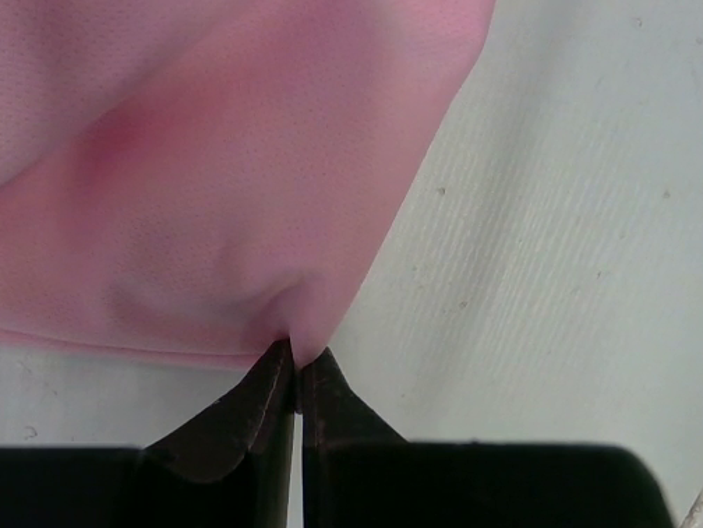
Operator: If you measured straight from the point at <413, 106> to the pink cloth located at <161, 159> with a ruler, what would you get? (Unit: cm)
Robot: That's roughly 6.4 cm.
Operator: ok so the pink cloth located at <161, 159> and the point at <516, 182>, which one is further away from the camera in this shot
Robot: The point at <516, 182> is deeper.
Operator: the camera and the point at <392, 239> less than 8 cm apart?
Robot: No.
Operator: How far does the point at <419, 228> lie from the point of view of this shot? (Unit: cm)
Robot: The point at <419, 228> sits about 16.4 cm away.
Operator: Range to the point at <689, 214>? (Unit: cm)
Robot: Maybe 20.2 cm.
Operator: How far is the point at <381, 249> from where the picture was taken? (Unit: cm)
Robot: I'd estimate 16.1 cm.
